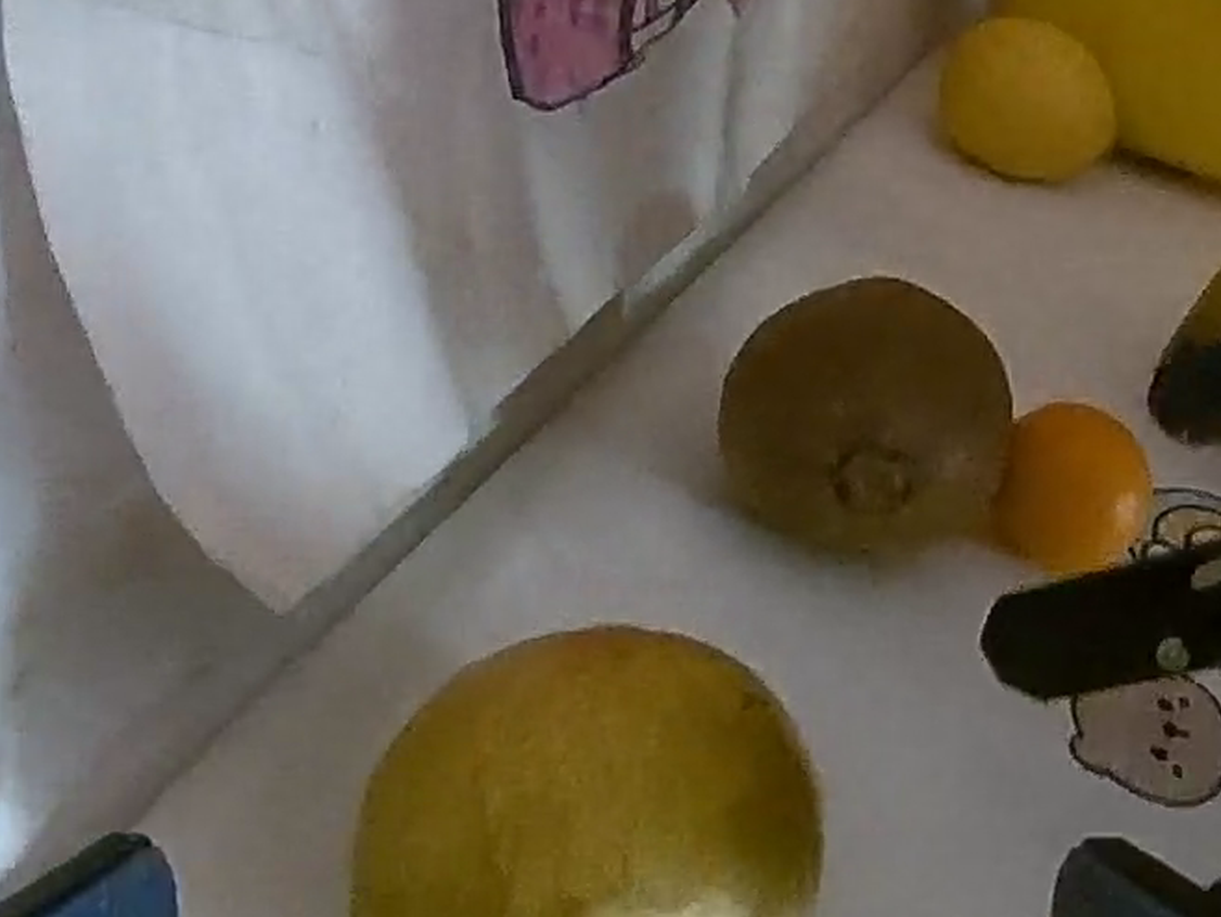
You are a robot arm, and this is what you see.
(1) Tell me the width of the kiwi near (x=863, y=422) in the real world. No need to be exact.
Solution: It measures about 2 inches.
